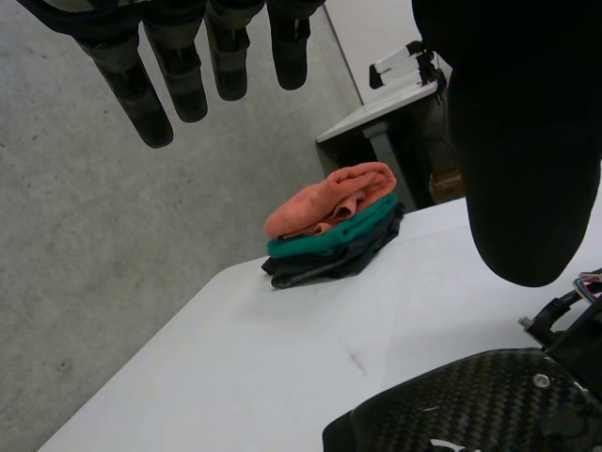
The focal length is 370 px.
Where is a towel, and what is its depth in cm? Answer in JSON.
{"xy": [326, 202], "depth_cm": 59.7}
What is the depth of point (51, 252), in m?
0.650
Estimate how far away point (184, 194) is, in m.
0.966
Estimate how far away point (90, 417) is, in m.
0.573
